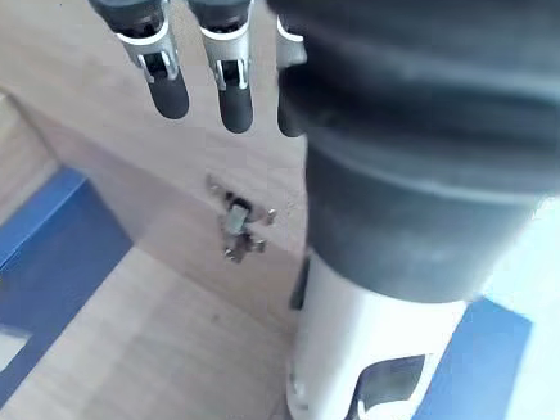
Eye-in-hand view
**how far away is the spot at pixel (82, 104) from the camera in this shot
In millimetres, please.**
Approximately 310mm.

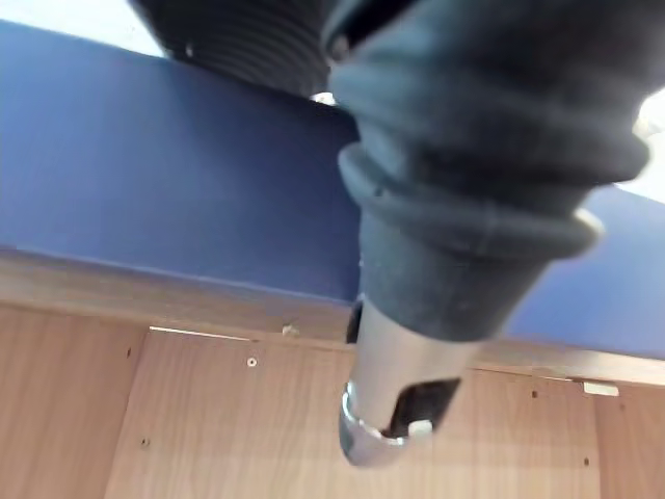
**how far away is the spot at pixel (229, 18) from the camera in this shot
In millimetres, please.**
Approximately 76mm.

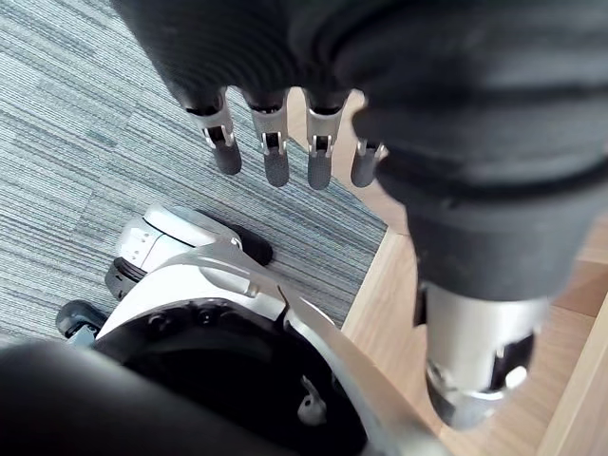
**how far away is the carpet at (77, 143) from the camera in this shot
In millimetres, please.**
Approximately 512mm.

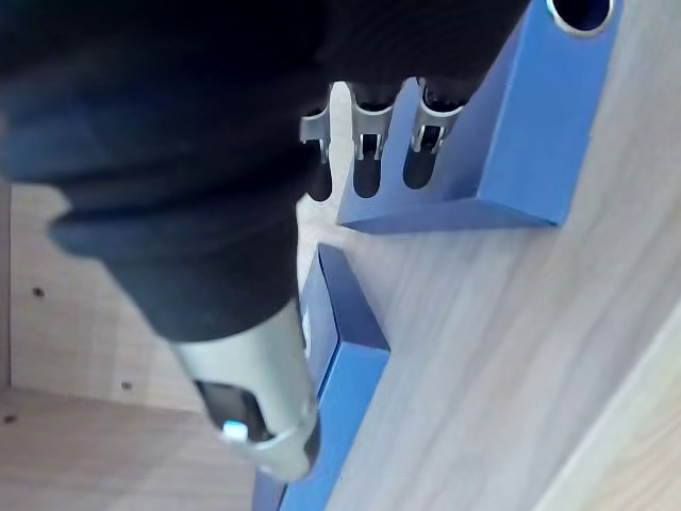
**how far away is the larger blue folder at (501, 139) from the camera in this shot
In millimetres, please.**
Approximately 125mm.

